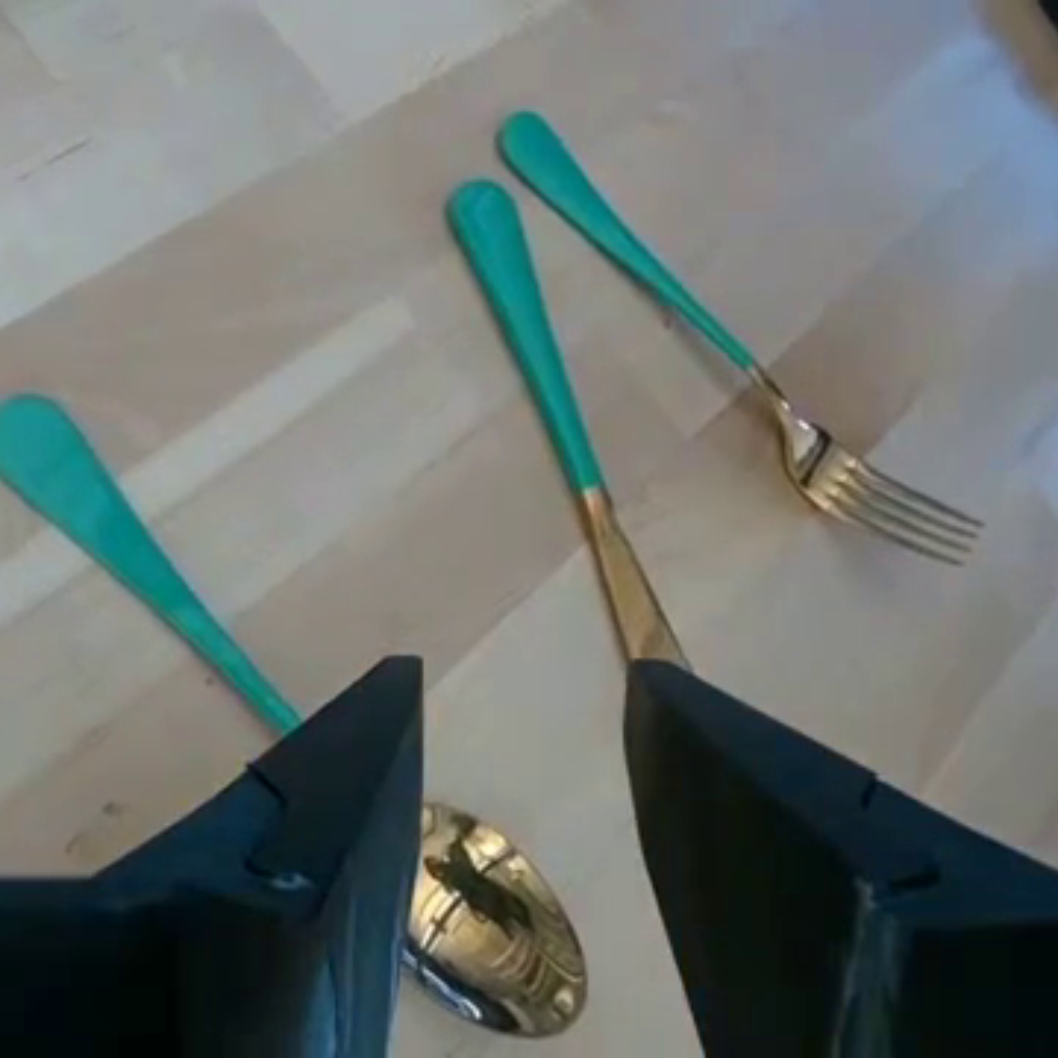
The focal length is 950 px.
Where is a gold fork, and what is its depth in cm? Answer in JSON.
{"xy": [833, 474], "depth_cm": 32.3}
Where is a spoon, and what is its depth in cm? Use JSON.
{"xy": [495, 950], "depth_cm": 23.2}
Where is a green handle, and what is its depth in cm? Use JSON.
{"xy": [36, 451], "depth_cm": 23.2}
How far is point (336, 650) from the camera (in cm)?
25.0
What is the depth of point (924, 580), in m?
0.332
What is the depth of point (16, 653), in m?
0.222
